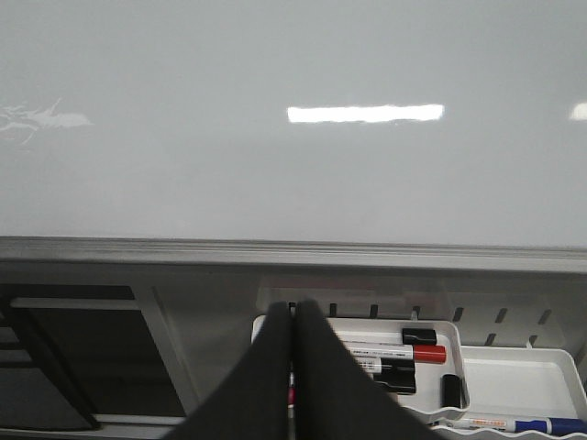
I want the depth gap: how far behind point 335,239 is point 141,302 in cm?
Answer: Approximately 10.1 centimetres.
I want the depth gap: how far behind point 341,230 is point 203,350 in cm?
Answer: Approximately 16.1 centimetres.
I want the depth gap: how far behind point 126,268 is point 500,400 in cm?
Answer: Approximately 8.6 centimetres.
